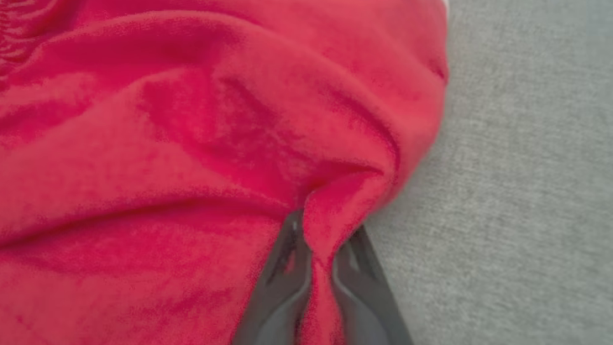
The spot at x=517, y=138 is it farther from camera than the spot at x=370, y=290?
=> Yes
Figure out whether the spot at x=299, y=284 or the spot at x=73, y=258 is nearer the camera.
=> The spot at x=299, y=284
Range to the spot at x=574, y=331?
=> About 3.3 inches
